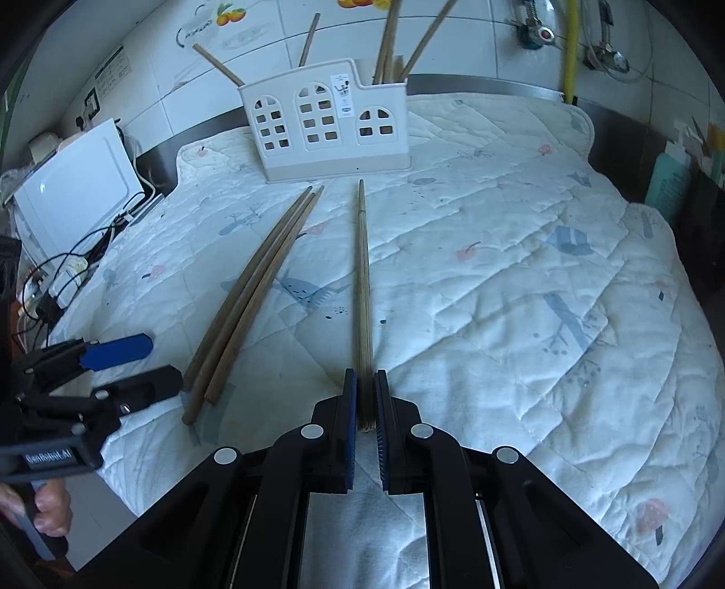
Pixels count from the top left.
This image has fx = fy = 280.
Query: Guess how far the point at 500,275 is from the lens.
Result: 16 cm
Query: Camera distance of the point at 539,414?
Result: 10 cm
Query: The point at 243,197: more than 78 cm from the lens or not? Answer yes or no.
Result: no
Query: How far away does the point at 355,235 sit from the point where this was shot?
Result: 21 cm
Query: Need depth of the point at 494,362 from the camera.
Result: 12 cm
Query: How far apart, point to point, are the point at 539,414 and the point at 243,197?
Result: 37 cm
